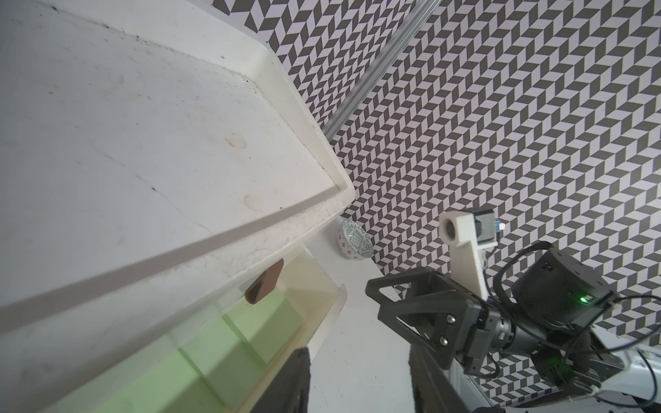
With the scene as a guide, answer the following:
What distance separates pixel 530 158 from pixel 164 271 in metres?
0.728

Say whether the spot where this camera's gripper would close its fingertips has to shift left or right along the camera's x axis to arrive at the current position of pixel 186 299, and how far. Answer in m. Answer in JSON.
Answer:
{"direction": "left", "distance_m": 0.065}

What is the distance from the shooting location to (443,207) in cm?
67.8

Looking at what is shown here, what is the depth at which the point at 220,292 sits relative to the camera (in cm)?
10.6

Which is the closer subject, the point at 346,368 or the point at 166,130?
the point at 166,130

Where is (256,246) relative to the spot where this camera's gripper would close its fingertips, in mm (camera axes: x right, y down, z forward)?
(-52, -38, 32)

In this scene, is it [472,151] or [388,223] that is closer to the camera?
[472,151]

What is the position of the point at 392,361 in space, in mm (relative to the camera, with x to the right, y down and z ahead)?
(96, 302, 539)

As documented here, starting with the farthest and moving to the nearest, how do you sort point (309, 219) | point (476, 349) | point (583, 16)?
point (583, 16) → point (476, 349) → point (309, 219)

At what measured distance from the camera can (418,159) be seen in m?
0.677

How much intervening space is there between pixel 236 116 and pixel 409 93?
0.578m

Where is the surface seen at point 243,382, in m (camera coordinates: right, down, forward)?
(-0.104, 0.145, 0.223)

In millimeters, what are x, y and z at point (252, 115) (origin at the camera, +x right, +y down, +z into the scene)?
(-92, -94, 217)

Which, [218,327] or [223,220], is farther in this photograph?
[218,327]

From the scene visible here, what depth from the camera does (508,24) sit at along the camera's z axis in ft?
1.764

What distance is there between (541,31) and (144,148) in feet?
2.493

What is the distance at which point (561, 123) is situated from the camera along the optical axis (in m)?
0.536

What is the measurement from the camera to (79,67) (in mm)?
122

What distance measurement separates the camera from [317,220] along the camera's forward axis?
18.5 centimetres

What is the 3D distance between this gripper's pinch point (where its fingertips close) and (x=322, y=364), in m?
0.360

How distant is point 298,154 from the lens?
0.241 metres

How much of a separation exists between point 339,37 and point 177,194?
1.758ft

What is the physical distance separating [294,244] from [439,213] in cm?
60.3

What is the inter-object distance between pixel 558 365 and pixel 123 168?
0.381m

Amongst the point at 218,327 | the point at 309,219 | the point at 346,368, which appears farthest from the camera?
the point at 346,368

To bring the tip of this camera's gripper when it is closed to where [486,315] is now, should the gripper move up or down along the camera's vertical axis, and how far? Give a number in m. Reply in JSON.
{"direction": "down", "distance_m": 0.027}

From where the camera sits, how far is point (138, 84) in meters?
0.143
